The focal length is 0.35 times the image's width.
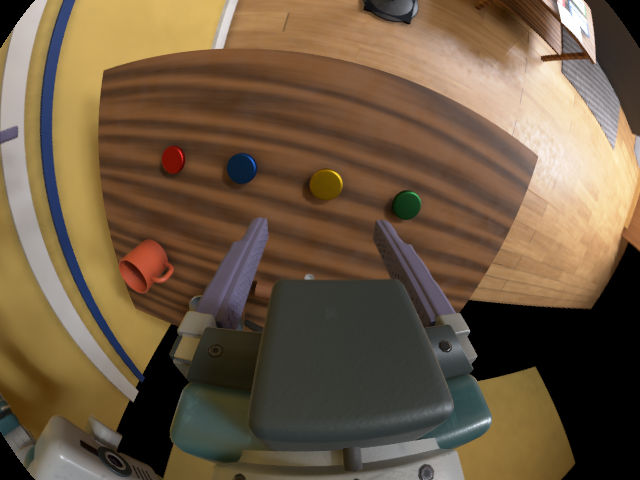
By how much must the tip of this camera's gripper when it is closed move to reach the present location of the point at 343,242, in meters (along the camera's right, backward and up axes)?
(0.041, -0.231, -0.013)

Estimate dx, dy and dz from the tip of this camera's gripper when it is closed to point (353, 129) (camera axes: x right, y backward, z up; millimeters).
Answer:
(49, -138, 157)

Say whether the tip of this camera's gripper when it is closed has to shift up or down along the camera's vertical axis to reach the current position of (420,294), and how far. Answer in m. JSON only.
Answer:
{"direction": "down", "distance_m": 0.033}

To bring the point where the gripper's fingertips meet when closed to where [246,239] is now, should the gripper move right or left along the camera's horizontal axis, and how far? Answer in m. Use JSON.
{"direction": "left", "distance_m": 0.045}

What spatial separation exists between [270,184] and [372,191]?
0.166m

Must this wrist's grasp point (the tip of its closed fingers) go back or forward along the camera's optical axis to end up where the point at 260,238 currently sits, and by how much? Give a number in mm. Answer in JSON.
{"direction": "back", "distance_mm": 27}

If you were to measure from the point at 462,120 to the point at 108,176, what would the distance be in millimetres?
724

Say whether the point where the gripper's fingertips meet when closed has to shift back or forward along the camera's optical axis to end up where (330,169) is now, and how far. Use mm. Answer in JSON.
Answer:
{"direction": "forward", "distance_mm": 164}

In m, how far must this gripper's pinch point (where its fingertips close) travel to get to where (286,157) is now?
0.208

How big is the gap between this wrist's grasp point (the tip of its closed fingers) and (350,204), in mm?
209

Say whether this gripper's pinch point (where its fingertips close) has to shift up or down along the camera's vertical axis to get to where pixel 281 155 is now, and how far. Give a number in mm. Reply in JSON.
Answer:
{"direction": "up", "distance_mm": 123}

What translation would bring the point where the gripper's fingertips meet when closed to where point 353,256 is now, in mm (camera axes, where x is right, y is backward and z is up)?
(61, -245, -39)

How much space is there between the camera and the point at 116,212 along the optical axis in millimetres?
381

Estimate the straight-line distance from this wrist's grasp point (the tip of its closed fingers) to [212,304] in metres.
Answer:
0.104

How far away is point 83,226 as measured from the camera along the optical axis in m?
0.417

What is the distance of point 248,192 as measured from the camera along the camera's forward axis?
36.0 centimetres

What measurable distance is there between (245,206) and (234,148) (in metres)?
0.102

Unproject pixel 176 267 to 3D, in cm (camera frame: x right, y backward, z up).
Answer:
(-33.4, -44.7, -6.4)

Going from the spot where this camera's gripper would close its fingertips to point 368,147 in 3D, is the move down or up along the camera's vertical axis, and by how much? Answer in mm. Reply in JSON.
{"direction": "up", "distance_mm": 133}

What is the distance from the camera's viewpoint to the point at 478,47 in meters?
0.729
